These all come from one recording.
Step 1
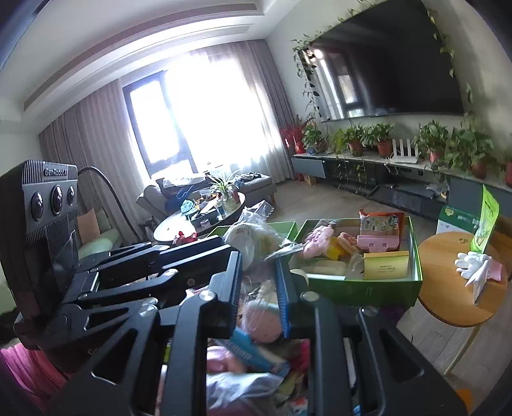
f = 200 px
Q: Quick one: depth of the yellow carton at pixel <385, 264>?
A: Looks like 31.1 cm.
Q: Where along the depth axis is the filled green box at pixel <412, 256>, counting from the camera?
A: I'd estimate 29.5 cm.
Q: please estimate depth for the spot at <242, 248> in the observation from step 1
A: Looks like 12.7 cm.
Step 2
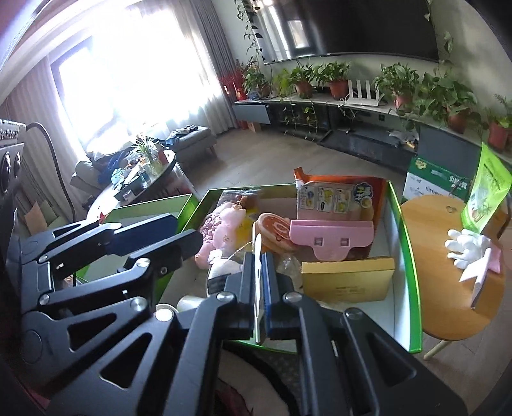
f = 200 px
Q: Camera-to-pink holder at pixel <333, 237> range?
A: Around 20.0 cm.
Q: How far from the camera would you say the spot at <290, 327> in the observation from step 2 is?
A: Roughly 6.6 cm from the viewpoint.
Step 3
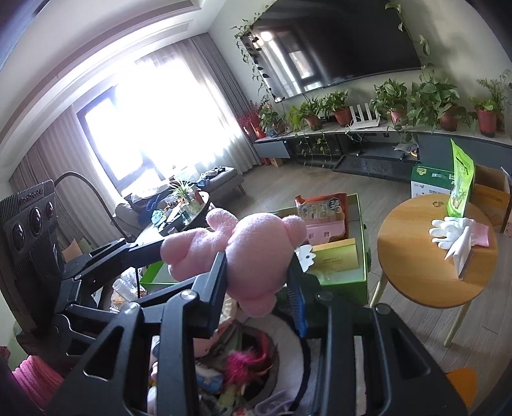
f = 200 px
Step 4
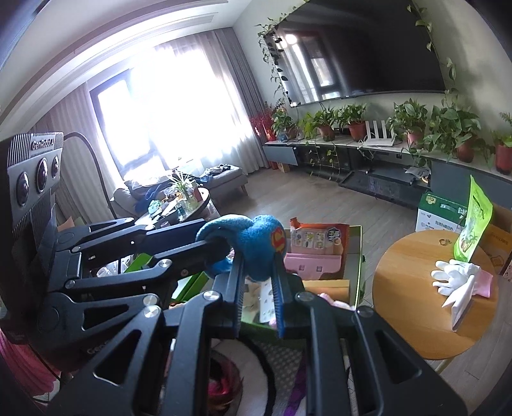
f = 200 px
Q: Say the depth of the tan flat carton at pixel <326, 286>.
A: That's 25.1 cm.
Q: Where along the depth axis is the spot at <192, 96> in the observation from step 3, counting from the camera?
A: About 231.5 cm from the camera.
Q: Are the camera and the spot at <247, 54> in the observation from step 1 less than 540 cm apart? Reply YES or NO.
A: YES
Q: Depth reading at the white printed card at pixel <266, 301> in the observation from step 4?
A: Roughly 26.8 cm.
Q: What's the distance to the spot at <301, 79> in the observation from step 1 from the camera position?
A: I'd say 203.0 cm.
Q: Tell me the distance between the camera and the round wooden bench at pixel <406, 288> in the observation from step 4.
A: Depth: 31.9 cm.
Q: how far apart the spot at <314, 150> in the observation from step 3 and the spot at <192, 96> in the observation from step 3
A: It comes to 185.6 cm.
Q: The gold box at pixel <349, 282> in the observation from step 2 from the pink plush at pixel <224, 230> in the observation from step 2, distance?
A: I'd say 14.3 cm.
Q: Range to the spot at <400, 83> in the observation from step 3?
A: The depth is 83.6 cm.
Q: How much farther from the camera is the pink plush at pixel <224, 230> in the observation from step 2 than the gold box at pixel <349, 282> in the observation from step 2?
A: by 4.7 cm
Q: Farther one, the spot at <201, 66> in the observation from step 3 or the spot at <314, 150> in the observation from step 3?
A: The spot at <201, 66> in the observation from step 3 is farther.
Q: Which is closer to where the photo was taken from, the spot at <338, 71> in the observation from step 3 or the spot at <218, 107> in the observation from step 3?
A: Going with the spot at <338, 71> in the observation from step 3.
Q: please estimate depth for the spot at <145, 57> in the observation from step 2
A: About 156.8 cm.
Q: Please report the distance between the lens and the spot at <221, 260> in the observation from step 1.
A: Its depth is about 11.7 cm.
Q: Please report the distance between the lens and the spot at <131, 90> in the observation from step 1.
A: The camera is 196.8 cm from the spot at <131, 90> in the observation from step 1.
